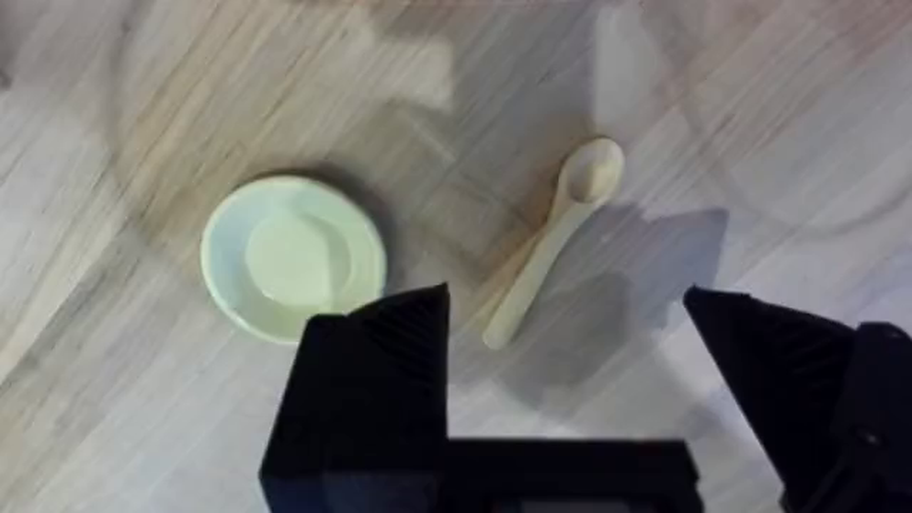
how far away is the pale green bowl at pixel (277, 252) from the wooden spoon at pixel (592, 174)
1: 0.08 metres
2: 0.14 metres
2
